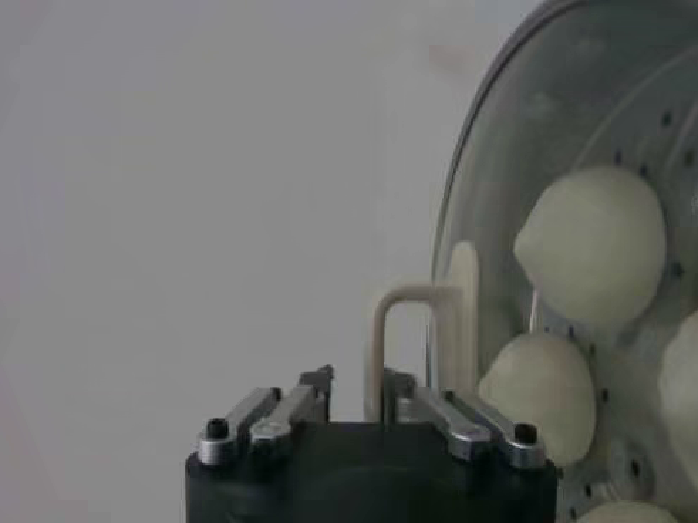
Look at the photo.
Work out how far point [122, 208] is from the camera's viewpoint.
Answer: 21.6 in
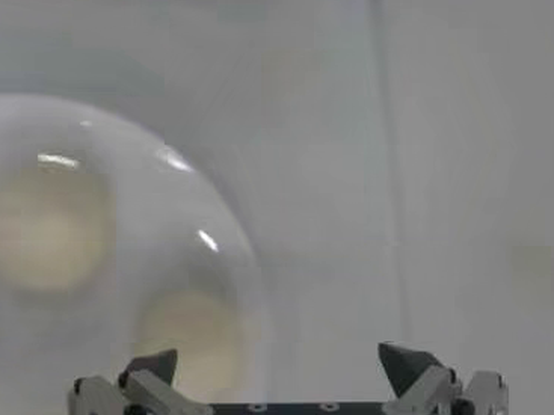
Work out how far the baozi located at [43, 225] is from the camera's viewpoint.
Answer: 12.5 in
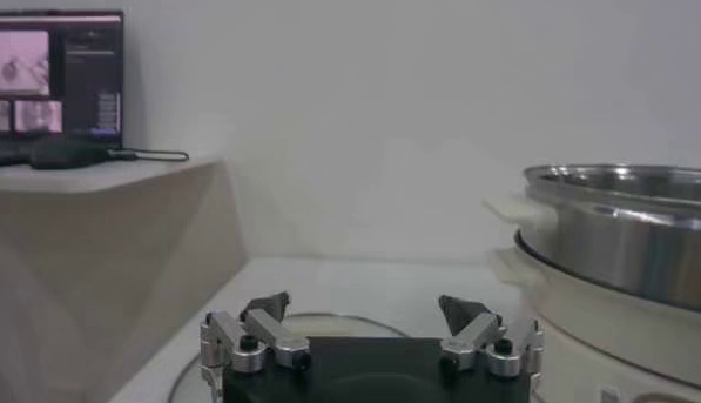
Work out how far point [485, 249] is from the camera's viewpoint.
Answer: 29.1 in
